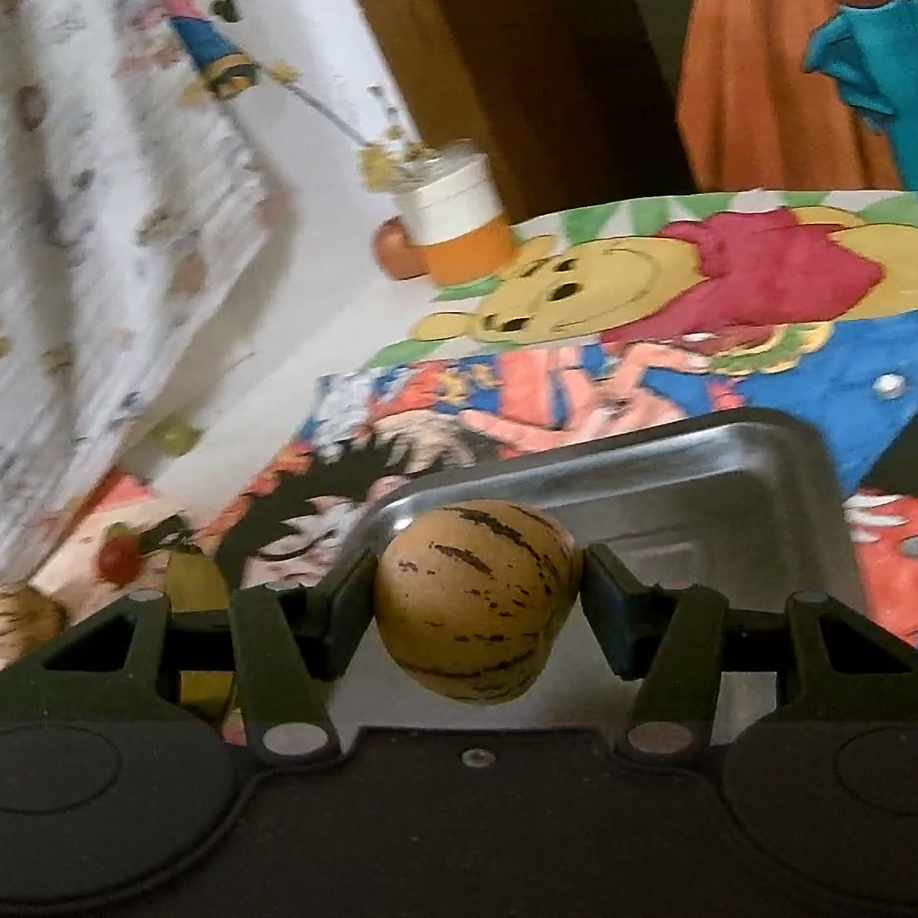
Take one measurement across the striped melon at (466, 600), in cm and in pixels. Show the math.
True size ≈ 4.3 cm
Edges: (424, 689), (513, 504)
Size in the image = √((513 − 424)² + (689 − 504)²) = 205 px
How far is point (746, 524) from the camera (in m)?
0.195
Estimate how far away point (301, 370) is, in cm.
49.3
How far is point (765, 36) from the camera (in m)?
0.494
